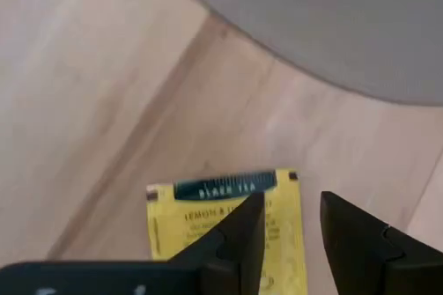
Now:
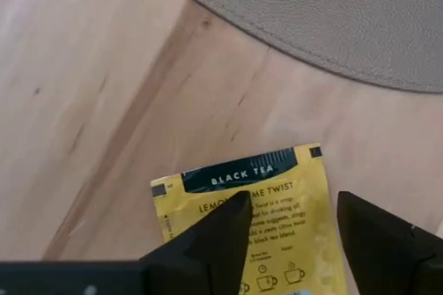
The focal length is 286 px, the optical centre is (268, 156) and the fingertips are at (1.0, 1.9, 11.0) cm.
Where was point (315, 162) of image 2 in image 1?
[292, 185]
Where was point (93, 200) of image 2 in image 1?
[100, 201]
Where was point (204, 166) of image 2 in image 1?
[194, 178]
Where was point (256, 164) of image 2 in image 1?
[241, 181]
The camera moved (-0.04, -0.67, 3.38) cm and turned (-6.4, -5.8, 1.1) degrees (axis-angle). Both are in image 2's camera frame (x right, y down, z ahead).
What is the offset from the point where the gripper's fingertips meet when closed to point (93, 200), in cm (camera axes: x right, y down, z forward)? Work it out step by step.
Same point in image 1: (100, 201)
Lens distortion: small
Without the rotation = (100, 201) rotated by (6.4, 5.8, -1.1) degrees = (139, 170)
Parallax in x = 139 - 93 = 46 px
Pixels from centre = 139 - 268 = -129 px
Depth = (focal length * move right - pixels from centre * move ahead) / parallax = (286 * (-0.04) - (-129) * 3.38) / 46 = (-11.44 - (-436.02)) / 46 = 424.58 / 46 = 9.2 cm
Right of the camera = (x - centre x) * depth / focal length = (93 - 268) * 9.2 / 286 = -5.6 cm
Down from the camera = (y - centre y) * depth / focal length = (200 - 156) * 9.2 / 286 = 1.4 cm
Offset = (right, down, depth) - fingertips = (-5.6, 1.4, 9.2) - (1.0, 1.9, 11.0) = (-6.6, -0.5, -1.8) cm
Would closing now pinch that exact spot? no
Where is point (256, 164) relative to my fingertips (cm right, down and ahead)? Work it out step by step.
Same point in image 1: (241, 181)
Lens distortion: too large to triangulate
Depth by eye ≈ 9.7 cm
Right of the camera = (x - centre x) * depth / focal length = (256 - 268) * 9.7 / 286 = -0.4 cm
Down from the camera = (y - centre y) * depth / focal length = (164 - 156) * 9.7 / 286 = 0.3 cm
Offset = (right, down, depth) - fingertips = (-0.4, 0.3, 9.7) - (1.0, 1.9, 11.0) = (-1.4, -1.6, -1.3) cm
Would closing now pinch that exact spot? no
